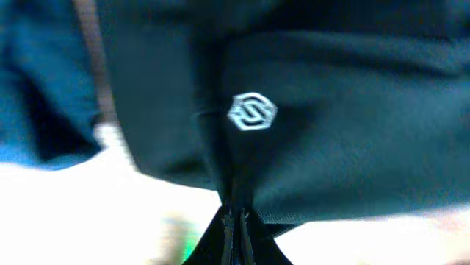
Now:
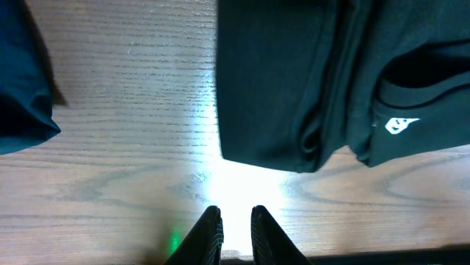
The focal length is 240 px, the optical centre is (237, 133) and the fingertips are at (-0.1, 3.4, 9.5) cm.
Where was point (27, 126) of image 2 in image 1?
[77, 143]
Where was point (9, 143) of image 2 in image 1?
[67, 159]
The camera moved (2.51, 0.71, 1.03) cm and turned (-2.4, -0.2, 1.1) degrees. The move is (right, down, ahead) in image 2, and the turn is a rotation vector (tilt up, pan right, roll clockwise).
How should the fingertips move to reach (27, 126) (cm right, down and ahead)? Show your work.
Match in image 1: (77, 143)
Lens distortion: small
Corrected for the turn = (77, 143) rotated by (2.4, 0.2, -1.1) degrees = (79, 136)
Shift in x = 79 - 27 = 52 px
Pixels from centre = 79 - 237 = -158 px
Depth = (focal length * move right - pixels from centre * move ahead) / shift = (240 * 2.51 - (-158) * 1.03) / 52 = (602.4 - (-162.74)) / 52 = 765.14 / 52 = 14.7 cm
Right of the camera ~ -13.1 cm
Down from the camera ~ -0.4 cm
Offset = (right, down, depth) - fingertips = (-13.1, -0.4, 14.7) - (-0.1, 3.4, 9.5) = (-13.0, -3.8, 5.2) cm
If I closed now, would that point be between the fingertips? no
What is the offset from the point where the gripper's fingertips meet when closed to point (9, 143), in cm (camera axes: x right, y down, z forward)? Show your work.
Match in image 1: (67, 159)
Lens distortion: small
Corrected for the turn = (67, 159) rotated by (2.4, 0.2, -1.1) degrees = (69, 152)
Shift in x = 69 - 9 = 60 px
Pixels from centre = 69 - 237 = -168 px
Depth = (focal length * move right - pixels from centre * move ahead) / shift = (240 * 2.51 - (-168) * 1.03) / 60 = (602.4 - (-173.04)) / 60 = 775.44 / 60 = 12.9 cm
Right of the camera ~ -12.4 cm
Down from the camera ~ 0.6 cm
Offset = (right, down, depth) - fingertips = (-12.4, 0.6, 12.9) - (-0.1, 3.4, 9.5) = (-12.3, -2.8, 3.4) cm
If I closed now, would that point be between the fingertips? no
